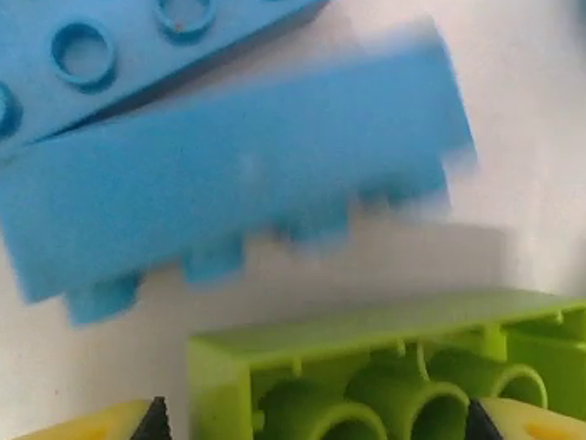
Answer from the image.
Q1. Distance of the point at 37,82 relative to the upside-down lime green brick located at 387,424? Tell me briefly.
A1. Around 7.2 centimeters.

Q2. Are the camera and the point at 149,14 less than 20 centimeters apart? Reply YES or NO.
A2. YES.

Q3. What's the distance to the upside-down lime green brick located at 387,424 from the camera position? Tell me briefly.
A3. Depth: 10.1 centimeters.

